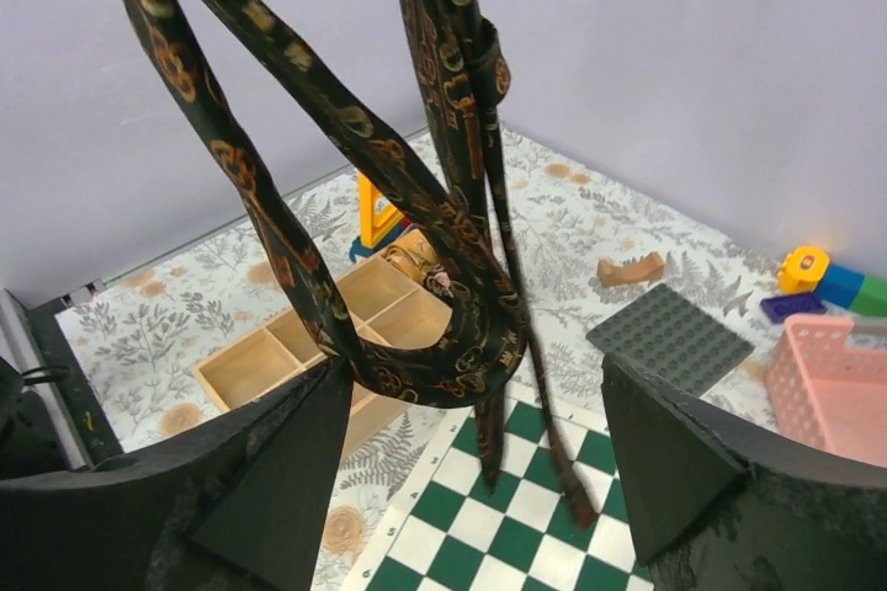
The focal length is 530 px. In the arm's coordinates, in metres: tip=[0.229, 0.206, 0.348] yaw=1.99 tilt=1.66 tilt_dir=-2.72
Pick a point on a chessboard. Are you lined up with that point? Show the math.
Chessboard: pixel (463, 538)
Where the gripper would land if it went straight down: (477, 400)
Error right in the picture ~ -0.027 m
Error up in the picture ~ 0.082 m, after correcting for the viewing angle (in raw pixels, the point is below the landing spot)
Picture right, in the arm's axes = (cos(yaw), sin(yaw)) = (cos(1.99), sin(1.99)) = (-0.407, 0.913)
Picture up, in the arm's axes = (-sin(yaw), cos(yaw)) = (-0.913, -0.407)
Move = error right * picture right + error up * picture up = -0.027 * (-0.407, 0.913) + 0.082 * (-0.913, -0.407) = (-0.064, -0.058) m
New position = tip + move = (0.229, 0.206) + (-0.064, -0.058) = (0.165, 0.148) m
Length of the move = sqrt((-0.064)**2 + (-0.058)**2) = 0.086 m
Lined up (within 0.02 m)? 0.086 >= 0.02, so no
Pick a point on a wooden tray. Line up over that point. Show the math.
Wooden tray: pixel (398, 313)
Where the gripper would land if it went straight down: (477, 400)
Error right in the picture ~ -0.101 m
Error up in the picture ~ 0.308 m
Picture right, in the arm's axes = (cos(yaw), sin(yaw)) = (cos(1.99), sin(1.99)) = (-0.407, 0.913)
Picture up, in the arm's axes = (-sin(yaw), cos(yaw)) = (-0.913, -0.407)
Move = error right * picture right + error up * picture up = -0.101 * (-0.407, 0.913) + 0.308 * (-0.913, -0.407) = (-0.240, -0.218) m
New position = tip + move = (0.229, 0.206) + (-0.240, -0.218) = (-0.011, -0.012) m
Length of the move = sqrt((-0.240)**2 + (-0.218)**2) = 0.324 m
Lined up before the move (within 0.02 m)? 0.324 >= 0.02, so no
